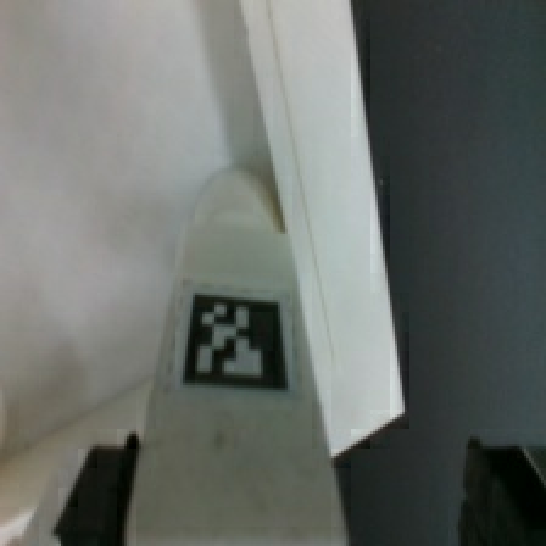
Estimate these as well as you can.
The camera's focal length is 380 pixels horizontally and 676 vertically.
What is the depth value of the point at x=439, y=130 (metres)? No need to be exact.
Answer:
about 0.15 meters
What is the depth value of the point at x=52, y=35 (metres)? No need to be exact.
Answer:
about 0.13 meters
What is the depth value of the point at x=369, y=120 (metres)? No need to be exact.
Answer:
about 0.14 meters
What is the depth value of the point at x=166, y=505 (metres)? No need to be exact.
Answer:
about 0.05 meters
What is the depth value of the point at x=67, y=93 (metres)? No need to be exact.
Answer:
about 0.13 meters
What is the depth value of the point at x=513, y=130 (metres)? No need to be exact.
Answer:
about 0.15 meters
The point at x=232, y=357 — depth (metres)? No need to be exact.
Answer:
about 0.08 meters
